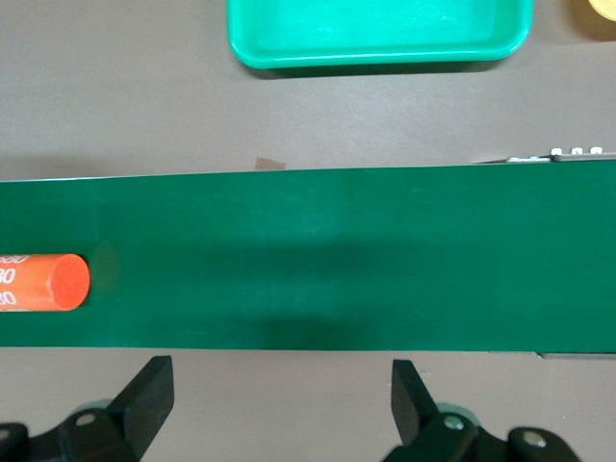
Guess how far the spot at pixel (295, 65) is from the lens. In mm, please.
324mm
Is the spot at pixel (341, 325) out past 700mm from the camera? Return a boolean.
False
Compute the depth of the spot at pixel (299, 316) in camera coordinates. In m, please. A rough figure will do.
0.31m
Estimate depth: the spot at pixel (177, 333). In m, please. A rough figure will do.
0.32m
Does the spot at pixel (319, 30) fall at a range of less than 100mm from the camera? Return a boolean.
False
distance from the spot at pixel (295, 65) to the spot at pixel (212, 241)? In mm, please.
167mm
